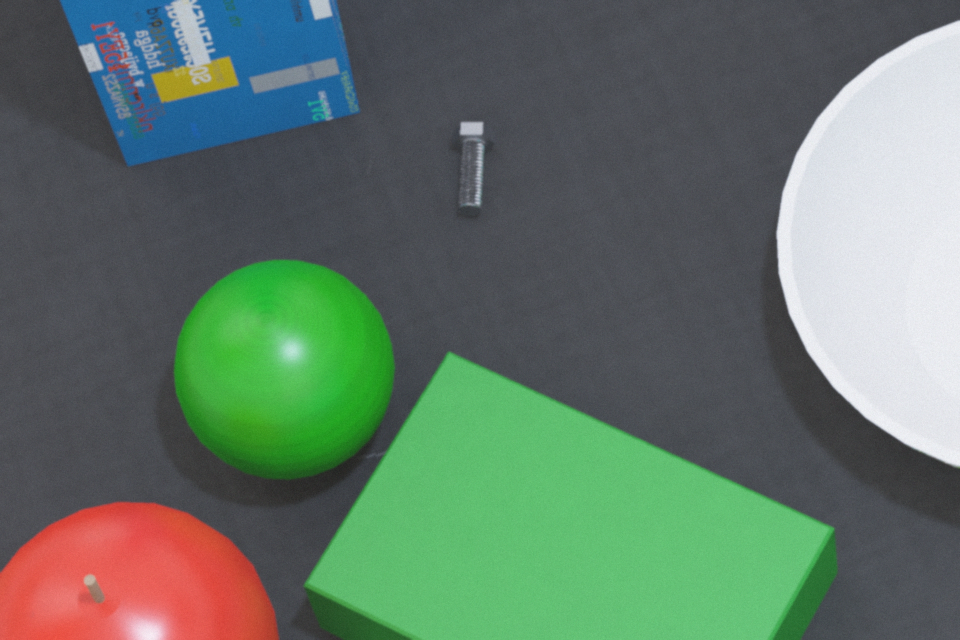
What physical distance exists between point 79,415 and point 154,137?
0.074 m

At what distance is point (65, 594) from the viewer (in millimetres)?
780

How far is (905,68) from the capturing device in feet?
2.780

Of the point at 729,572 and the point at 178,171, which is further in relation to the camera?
the point at 178,171

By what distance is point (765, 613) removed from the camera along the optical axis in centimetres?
79.6

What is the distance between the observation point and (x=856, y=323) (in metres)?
0.840

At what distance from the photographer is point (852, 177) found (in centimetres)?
85.0

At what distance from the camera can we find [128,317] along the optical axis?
881 mm

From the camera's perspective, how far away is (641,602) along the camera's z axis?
801mm

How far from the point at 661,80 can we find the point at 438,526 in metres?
0.144

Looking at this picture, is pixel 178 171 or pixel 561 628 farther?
pixel 178 171

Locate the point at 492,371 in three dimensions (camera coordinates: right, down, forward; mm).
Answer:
(3, 12, 862)

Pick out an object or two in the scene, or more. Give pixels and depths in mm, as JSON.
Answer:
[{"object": "ball", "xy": [284, 369], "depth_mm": 814}, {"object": "bolt", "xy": [472, 163], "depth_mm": 881}]

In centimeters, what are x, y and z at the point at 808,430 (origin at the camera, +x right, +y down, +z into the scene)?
(7.8, 2.6, 84.5)

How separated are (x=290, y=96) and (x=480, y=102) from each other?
0.048 metres

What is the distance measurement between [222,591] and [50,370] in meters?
0.114

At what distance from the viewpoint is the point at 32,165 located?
905 millimetres
